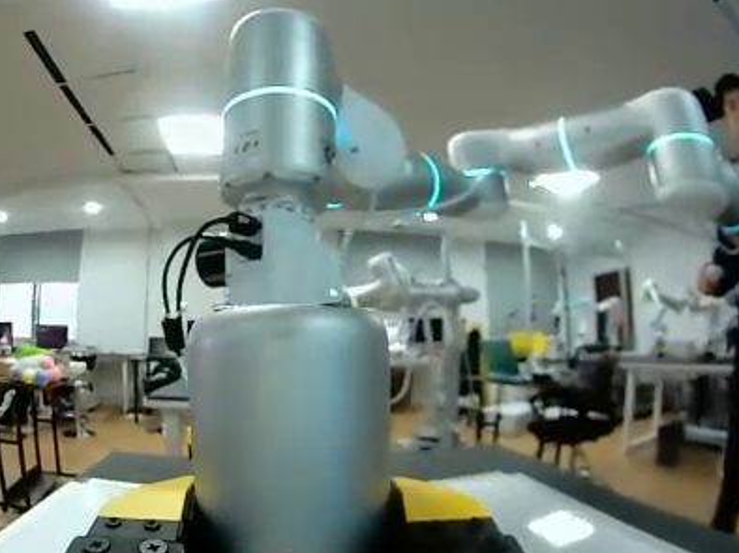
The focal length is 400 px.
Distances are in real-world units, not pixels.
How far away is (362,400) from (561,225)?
5866 mm

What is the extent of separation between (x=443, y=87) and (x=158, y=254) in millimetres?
3787

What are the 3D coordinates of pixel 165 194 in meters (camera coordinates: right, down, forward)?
(-2.113, -0.923, 3.758)

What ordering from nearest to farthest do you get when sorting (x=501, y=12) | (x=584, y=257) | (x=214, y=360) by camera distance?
1. (x=214, y=360)
2. (x=501, y=12)
3. (x=584, y=257)

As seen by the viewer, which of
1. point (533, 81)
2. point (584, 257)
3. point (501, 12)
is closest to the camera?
point (501, 12)

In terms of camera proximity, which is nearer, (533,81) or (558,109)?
(533,81)

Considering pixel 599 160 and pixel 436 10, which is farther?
pixel 436 10

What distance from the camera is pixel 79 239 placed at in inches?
162.71

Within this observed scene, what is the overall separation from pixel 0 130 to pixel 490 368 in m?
4.104

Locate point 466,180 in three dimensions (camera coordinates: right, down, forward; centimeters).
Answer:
(15.9, -15.5, 61.9)

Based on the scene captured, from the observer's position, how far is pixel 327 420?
7.4cm

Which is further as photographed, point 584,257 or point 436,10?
point 584,257

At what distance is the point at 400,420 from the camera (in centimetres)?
402.0

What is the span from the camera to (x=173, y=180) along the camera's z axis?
11.467ft

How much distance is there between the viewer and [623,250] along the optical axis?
512.9 cm

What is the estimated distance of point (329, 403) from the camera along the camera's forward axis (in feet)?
0.247

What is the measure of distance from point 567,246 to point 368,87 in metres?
3.909

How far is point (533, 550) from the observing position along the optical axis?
0.268 metres

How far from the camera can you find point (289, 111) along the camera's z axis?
0.281m

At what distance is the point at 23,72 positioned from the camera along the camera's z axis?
60.75 inches

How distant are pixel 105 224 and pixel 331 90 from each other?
5072mm

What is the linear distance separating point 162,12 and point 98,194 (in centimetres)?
268.3

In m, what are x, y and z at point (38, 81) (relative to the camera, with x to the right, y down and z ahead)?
(-2.063, -1.386, 1.693)
